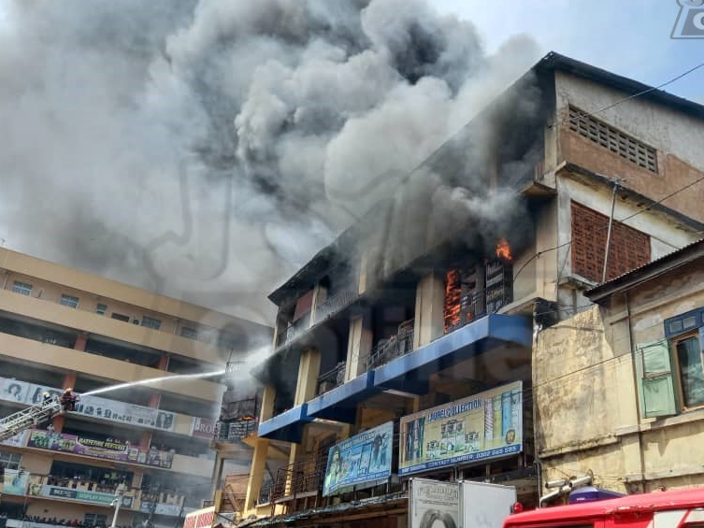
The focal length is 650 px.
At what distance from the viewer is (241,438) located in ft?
75.8

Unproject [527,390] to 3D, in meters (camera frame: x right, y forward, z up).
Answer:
(3.25, 11.70, -2.33)

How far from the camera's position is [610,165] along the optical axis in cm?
1341

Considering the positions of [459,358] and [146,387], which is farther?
[146,387]

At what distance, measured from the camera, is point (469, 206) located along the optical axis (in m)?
13.8

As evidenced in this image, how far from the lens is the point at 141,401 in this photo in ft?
148

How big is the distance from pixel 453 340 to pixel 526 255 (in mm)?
2298

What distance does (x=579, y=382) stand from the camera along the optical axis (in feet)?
32.7

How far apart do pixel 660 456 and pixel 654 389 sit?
92 centimetres

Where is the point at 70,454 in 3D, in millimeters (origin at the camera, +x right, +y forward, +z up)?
(-16609, 38670, -11303)

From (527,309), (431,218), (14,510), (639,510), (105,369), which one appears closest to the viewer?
(639,510)

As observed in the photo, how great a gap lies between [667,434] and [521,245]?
5.38m

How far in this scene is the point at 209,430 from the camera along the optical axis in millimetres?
44656

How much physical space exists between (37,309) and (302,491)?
31.0 m

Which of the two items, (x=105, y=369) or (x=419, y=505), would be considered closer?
(x=419, y=505)

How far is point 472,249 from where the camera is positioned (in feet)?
47.3

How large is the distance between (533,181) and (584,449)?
513 cm

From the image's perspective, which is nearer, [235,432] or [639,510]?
[639,510]

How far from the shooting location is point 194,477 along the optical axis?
42.8 meters

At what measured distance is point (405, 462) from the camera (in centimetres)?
1308

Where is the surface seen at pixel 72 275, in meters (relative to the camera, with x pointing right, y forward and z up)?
(-18.77, 44.64, -0.80)

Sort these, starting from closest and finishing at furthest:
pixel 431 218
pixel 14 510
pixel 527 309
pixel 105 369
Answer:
1. pixel 527 309
2. pixel 431 218
3. pixel 14 510
4. pixel 105 369

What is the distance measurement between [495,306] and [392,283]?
3.71 metres
